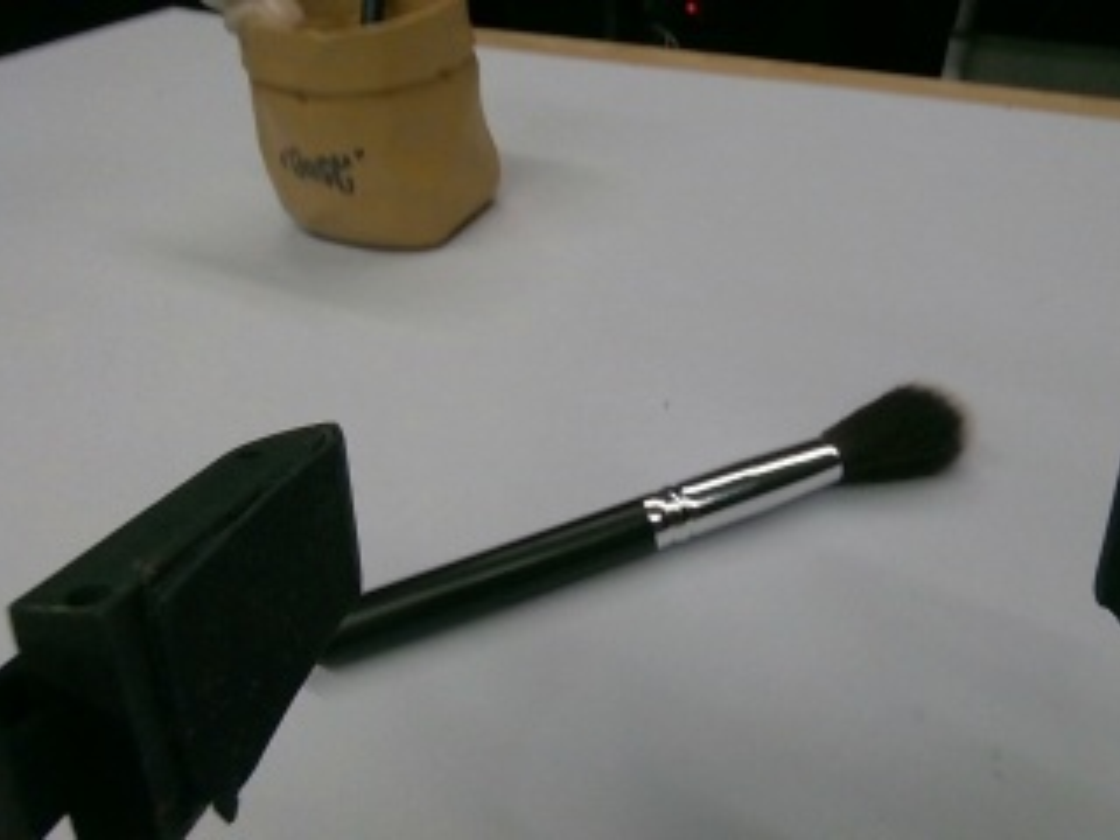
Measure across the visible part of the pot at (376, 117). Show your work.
Real size ~ 7.7 cm
Edge pixels: (257, 124), (484, 124)
Size in pixels = 484 - 257 = 227 px
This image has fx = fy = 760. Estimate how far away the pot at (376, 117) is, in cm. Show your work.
Distance = focal length * real size / size in pixels = 760 * 7.7 / 227 = 25.8 cm
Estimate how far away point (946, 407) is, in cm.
17.4
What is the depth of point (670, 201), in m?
0.30
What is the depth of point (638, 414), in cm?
20.7
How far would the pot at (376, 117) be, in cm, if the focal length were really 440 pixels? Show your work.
Distance = focal length * real size / size in pixels = 440 * 7.7 / 227 = 14.9 cm
